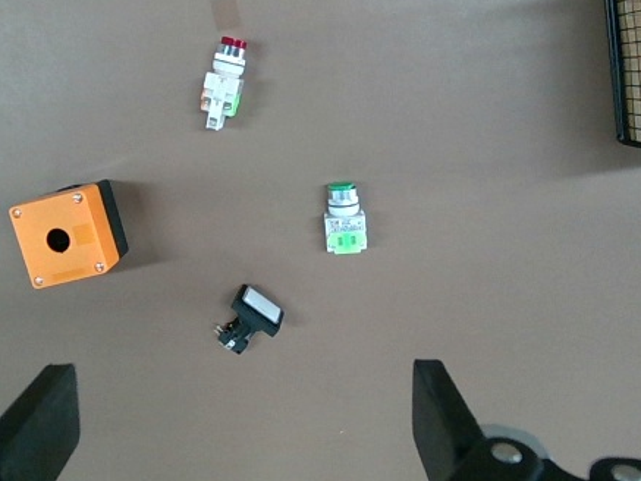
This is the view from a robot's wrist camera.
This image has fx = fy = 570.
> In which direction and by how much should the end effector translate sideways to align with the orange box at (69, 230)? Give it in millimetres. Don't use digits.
one hundred seventy-seven millimetres left
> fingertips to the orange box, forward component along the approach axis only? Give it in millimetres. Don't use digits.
three hundred twenty-seven millimetres
